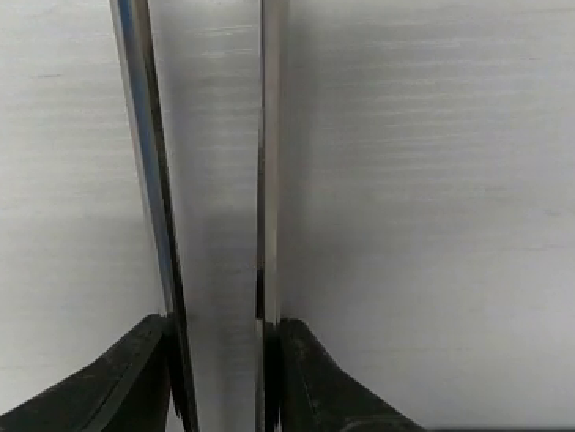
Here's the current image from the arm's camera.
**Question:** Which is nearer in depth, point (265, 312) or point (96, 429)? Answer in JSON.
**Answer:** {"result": "point (96, 429)"}

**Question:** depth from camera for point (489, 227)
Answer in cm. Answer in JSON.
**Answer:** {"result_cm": 14.1}

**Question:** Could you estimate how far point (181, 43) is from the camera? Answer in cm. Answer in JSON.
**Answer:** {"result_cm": 12.6}

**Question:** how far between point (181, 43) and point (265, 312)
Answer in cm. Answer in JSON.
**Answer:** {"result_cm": 6.3}

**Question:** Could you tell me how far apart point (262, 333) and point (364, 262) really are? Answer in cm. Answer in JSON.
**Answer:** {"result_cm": 2.9}

